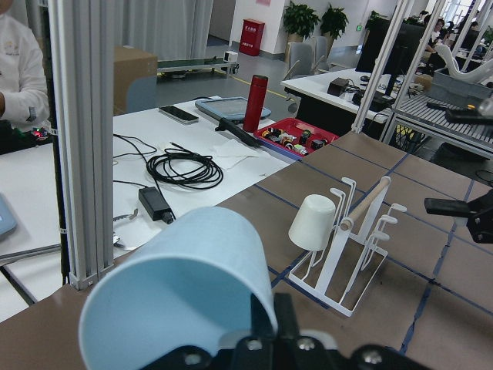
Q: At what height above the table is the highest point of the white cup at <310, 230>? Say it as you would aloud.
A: Sixteen centimetres
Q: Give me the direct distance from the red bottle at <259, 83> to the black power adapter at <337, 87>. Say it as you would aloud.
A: Ninety-seven centimetres
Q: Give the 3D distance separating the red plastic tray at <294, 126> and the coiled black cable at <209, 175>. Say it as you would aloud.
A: Fifty-eight centimetres
